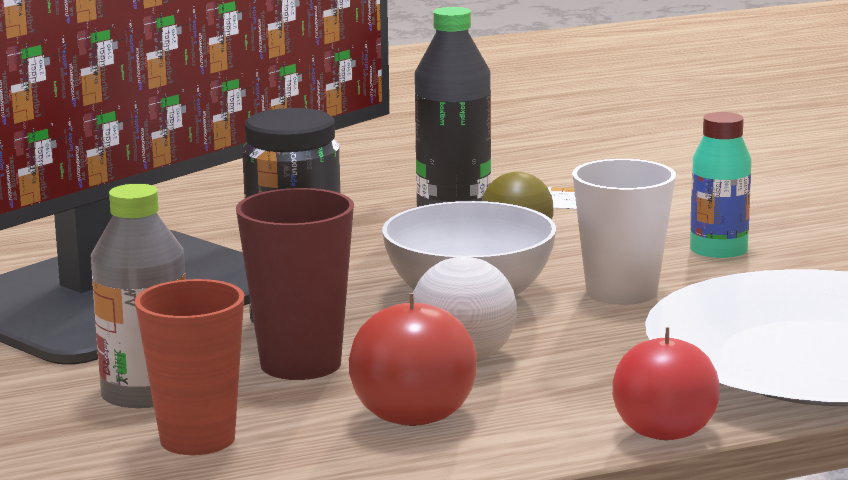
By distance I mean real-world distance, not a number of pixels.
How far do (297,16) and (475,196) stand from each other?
0.214 m

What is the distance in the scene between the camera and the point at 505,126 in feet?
6.150

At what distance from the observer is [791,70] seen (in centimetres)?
205.7

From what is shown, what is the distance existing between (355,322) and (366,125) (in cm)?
50.6

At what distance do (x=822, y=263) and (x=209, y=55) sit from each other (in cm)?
48.4

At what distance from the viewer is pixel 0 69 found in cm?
133.5

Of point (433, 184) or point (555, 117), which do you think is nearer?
point (433, 184)

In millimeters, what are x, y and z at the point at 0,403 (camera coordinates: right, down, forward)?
(-271, 105, 1282)

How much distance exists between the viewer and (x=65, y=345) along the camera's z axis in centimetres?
134.7

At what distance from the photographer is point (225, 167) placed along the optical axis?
176.3cm

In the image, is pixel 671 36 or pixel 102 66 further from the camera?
pixel 671 36

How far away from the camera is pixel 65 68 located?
1.375 m

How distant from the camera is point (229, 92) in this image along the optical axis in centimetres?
149.3

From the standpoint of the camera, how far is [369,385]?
1.211 meters

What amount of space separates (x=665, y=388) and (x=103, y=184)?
460 mm

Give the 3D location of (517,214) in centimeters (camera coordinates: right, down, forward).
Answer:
(6.9, -1.9, 148.2)

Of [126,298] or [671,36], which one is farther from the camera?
[671,36]
